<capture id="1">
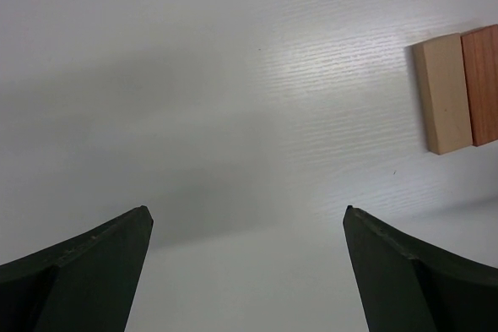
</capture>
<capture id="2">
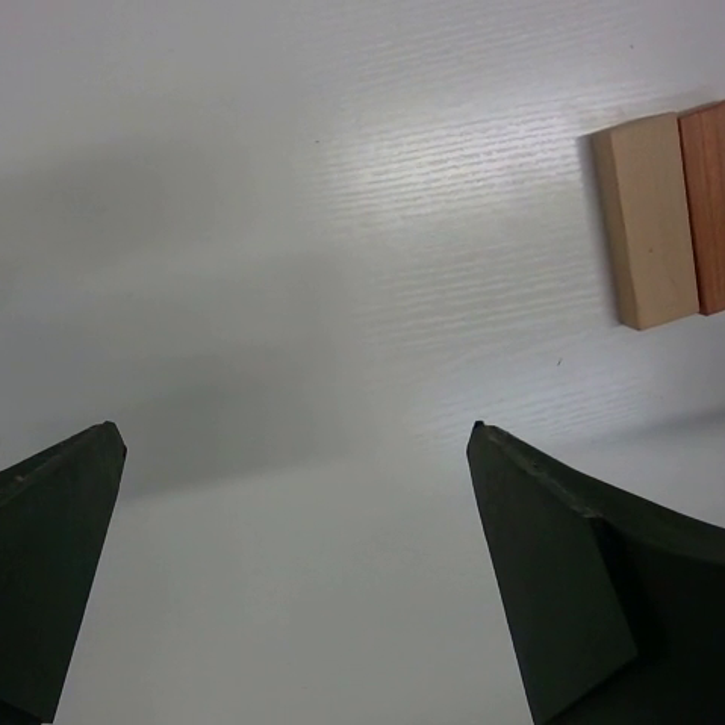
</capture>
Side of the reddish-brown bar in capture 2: right.
